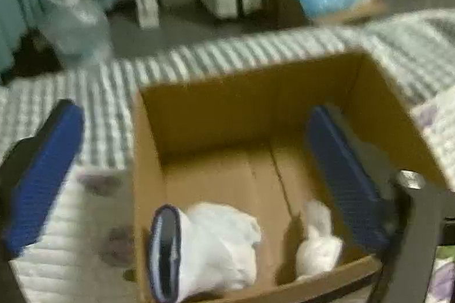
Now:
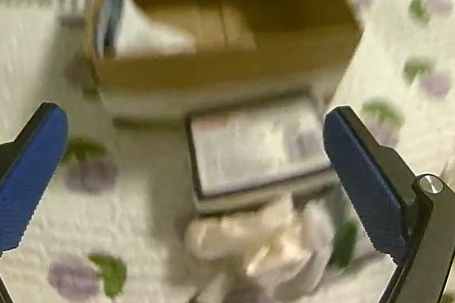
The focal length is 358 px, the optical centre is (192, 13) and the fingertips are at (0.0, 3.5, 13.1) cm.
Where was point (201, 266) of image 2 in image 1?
out of view
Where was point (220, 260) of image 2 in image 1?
out of view
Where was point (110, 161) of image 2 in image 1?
out of view
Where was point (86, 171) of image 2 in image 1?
out of view
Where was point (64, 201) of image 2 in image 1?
out of view
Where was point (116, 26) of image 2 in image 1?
[176, 257]
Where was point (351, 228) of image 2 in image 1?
out of view
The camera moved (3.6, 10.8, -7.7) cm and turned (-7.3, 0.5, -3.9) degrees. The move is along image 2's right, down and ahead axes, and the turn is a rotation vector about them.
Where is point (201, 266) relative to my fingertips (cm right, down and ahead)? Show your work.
Match in image 1: out of view, so can't triangulate
Depth ≈ 22.5 cm
Right of the camera ≈ 0.7 cm
Down from the camera ≈ 19.6 cm
Offset = (right, down, depth) - fingertips = (0.7, 19.6, 22.5) - (0.0, 3.5, 13.1) = (0.7, 16.1, 9.4) cm
Would closing now pinch that exact spot? no
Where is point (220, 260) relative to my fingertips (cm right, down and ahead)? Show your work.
Match in image 1: out of view, so can't triangulate
Depth ≈ 21.7 cm
Right of the camera ≈ 2.1 cm
Down from the camera ≈ 18.3 cm
Offset = (right, down, depth) - fingertips = (2.1, 18.3, 21.7) - (0.0, 3.5, 13.1) = (2.1, 14.8, 8.6) cm
Would closing now pinch that exact spot? no
